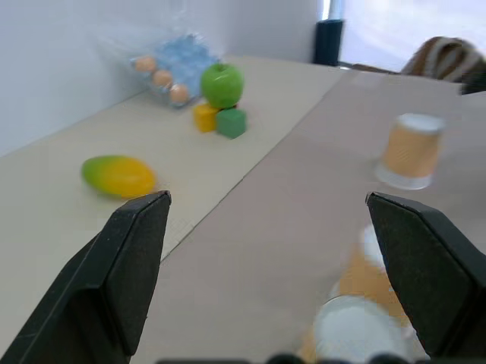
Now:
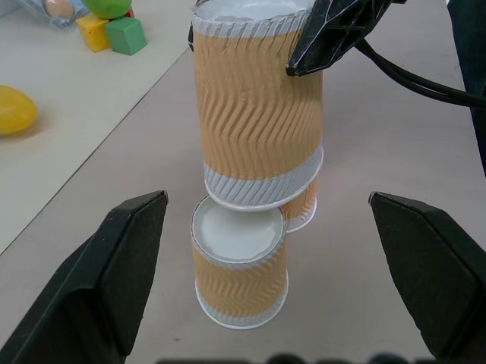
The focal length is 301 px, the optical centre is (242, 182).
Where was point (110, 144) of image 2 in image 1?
[212, 220]
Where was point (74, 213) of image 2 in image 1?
[178, 283]
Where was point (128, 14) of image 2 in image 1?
[235, 106]
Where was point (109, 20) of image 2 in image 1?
[220, 110]
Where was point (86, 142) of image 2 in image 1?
[191, 215]
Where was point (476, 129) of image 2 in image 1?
out of view
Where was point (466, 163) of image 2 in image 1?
out of view
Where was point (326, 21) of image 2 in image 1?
moved
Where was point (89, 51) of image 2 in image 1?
[197, 132]
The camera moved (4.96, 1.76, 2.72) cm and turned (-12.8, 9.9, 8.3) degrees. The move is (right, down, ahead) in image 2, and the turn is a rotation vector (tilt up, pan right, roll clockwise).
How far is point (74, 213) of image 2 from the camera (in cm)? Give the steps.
Same point in image 1: (178, 283)
Lens distortion: small
With the camera's turn undone = (178, 283) rotated by (12.8, -9.9, -8.3) degrees = (137, 227)
Parallax in x = 137 - 74 = 63 px
Pixels from centre = 137 - 242 = -105 px
Depth = (focal length × move right - pixels from centre × move ahead) / parallax = (301 × 4.96 - (-105) × 2.72) / 63 = (1492.96 - (-285.6)) / 63 = 1778.56 / 63 = 28.2 cm
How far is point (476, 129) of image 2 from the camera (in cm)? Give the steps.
Same point in image 1: out of view, so can't triangulate
Depth ≈ 33.3 cm
